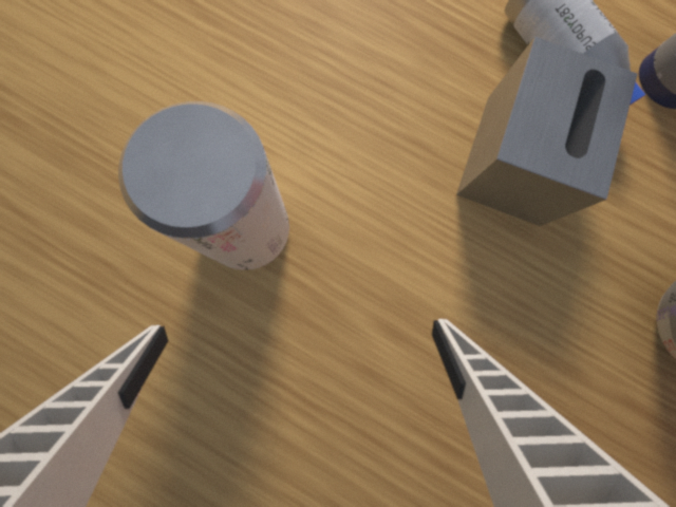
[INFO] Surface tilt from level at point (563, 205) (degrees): 90°
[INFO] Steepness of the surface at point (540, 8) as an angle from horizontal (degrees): 57°
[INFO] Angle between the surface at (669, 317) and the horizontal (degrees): 63°
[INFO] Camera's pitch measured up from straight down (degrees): 10°
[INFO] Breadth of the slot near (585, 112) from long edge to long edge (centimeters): 1.5 centimeters
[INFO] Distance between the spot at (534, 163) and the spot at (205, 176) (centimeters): 19.6 centimeters
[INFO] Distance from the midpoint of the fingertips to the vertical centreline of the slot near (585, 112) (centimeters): 22.4 centimeters
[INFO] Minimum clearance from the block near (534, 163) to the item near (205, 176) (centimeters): 13.8 centimeters
